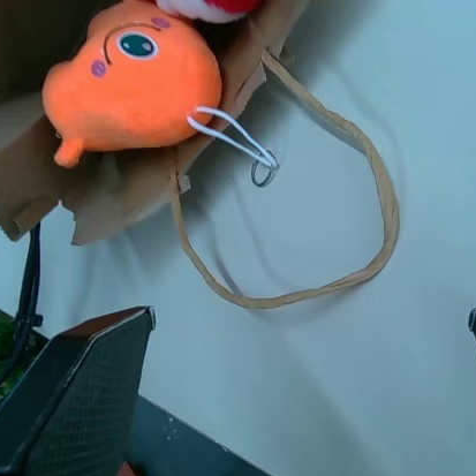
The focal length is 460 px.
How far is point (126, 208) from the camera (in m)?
0.223
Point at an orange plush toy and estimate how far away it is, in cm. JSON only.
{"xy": [140, 87], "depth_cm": 19.3}
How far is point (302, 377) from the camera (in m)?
0.177
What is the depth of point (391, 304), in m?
0.154
